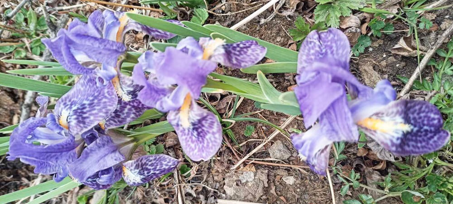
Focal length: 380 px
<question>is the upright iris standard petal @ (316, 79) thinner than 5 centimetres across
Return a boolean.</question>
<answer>true</answer>
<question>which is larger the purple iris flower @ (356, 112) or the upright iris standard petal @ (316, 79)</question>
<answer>the purple iris flower</answer>
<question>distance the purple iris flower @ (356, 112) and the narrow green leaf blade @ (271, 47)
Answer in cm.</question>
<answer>about 5.7 centimetres</answer>
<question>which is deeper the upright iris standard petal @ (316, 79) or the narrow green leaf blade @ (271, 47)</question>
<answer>the narrow green leaf blade</answer>
